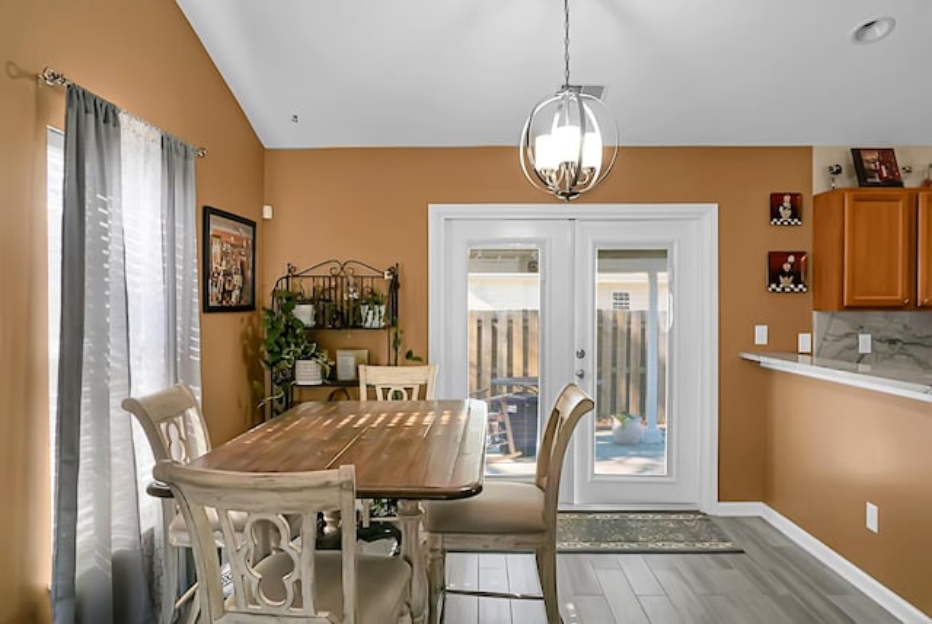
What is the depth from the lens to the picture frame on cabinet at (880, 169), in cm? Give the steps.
Opposite edges: (853, 167), (899, 167)
Actual size across the view: about 27.5 cm
Apparent size = 899 - 853 = 46 px
Focal length: about 650 px
Depth = focal length * actual size / apparent size = 650 * 27.5 / 46 = 388.6 cm
